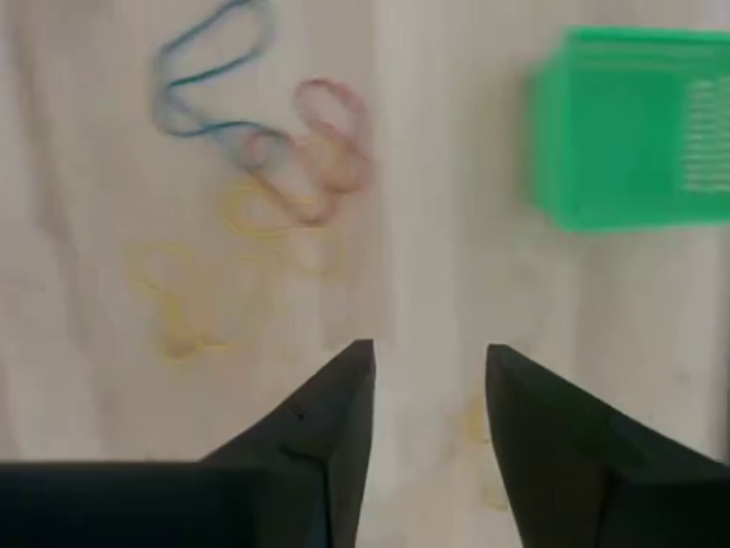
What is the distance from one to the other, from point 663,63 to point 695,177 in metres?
0.085

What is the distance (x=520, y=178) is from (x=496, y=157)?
0.92 inches

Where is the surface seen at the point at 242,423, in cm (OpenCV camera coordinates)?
(-8.0, 9.8, 32.6)

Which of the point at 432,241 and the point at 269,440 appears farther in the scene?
the point at 432,241

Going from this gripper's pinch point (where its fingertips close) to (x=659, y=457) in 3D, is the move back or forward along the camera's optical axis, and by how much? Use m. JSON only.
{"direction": "back", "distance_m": 0.049}

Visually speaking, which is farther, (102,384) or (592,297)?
(592,297)

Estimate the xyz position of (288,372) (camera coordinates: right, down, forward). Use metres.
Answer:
(-0.050, 0.064, 0.325)

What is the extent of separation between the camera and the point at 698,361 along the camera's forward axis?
0.392m

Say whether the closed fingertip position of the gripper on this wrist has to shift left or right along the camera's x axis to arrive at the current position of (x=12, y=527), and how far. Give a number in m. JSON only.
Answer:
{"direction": "left", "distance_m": 0.041}

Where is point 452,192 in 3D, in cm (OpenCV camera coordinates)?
(5.8, -5.4, 32.4)

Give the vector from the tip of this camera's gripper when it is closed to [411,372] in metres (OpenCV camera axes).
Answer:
(0.017, 0.049, 0.234)

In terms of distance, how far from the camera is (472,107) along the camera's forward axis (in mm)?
316

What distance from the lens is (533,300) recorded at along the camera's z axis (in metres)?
0.351

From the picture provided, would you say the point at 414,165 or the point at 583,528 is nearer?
the point at 583,528

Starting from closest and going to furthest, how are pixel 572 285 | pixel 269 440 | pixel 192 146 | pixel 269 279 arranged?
pixel 269 440, pixel 192 146, pixel 269 279, pixel 572 285

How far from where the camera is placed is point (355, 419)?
0.244 ft

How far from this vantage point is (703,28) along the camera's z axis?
0.336 metres

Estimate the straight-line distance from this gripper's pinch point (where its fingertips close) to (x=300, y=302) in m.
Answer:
0.217

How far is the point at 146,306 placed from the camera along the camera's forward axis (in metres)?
0.300

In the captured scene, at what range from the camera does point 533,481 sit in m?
0.079

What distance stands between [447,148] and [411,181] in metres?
0.032

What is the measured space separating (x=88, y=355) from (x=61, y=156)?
0.379ft

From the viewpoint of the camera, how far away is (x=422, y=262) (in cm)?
32.9

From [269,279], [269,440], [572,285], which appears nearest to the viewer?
[269,440]

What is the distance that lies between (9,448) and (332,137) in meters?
0.268

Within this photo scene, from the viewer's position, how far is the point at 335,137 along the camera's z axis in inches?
11.91

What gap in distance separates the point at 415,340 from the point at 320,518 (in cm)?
28.7
